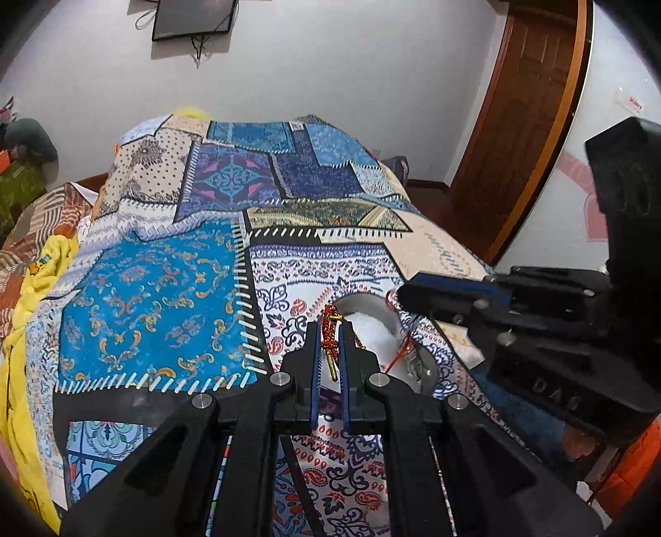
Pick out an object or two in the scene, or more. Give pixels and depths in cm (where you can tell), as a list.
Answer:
- round silver bowl (364, 308): 20.8 cm
- wooden door (516, 123): 125.8 cm
- patchwork bedspread (165, 298): 19.8 cm
- yellow cloth (45, 264)

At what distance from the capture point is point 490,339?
8.2 centimetres

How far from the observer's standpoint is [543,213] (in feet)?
2.751

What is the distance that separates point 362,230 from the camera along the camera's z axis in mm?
336

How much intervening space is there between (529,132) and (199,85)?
6.768 feet

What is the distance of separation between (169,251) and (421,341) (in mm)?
297

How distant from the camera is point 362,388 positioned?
0.250ft

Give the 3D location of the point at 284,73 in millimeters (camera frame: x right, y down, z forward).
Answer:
(-251, -1032, 1057)

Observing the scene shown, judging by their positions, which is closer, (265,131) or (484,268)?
(484,268)

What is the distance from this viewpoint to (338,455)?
0.437 ft

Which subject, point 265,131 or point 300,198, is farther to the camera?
point 265,131

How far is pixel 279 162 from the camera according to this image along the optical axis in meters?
0.591

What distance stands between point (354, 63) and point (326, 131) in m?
0.893

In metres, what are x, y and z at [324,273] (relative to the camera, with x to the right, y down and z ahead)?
(-0.007, 0.007, 0.261)

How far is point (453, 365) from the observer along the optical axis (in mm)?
201

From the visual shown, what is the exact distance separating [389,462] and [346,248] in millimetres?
261

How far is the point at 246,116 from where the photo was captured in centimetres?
116.4

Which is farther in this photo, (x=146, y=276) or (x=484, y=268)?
(x=484, y=268)
